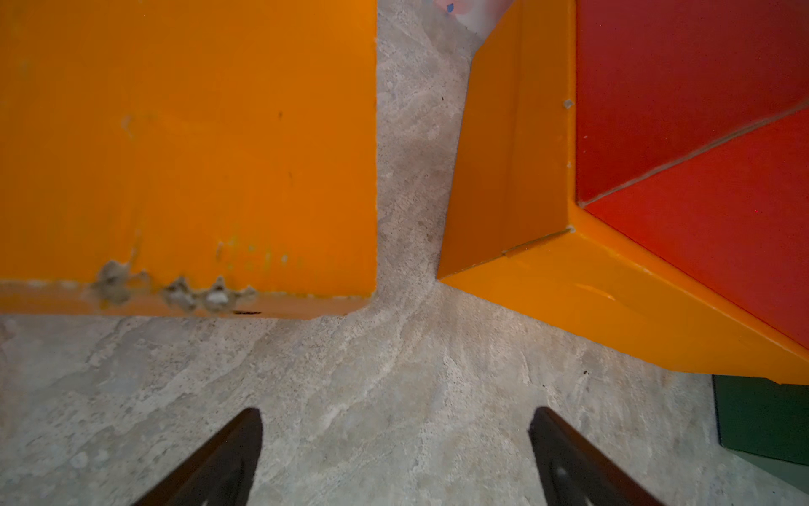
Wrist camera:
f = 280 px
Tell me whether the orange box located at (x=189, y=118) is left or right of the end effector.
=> left
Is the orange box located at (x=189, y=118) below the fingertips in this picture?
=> no
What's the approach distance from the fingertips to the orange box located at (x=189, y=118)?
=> 0.7 inches
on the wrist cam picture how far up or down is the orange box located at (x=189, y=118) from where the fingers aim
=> 3.4 inches up
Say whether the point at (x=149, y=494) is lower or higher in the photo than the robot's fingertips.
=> lower
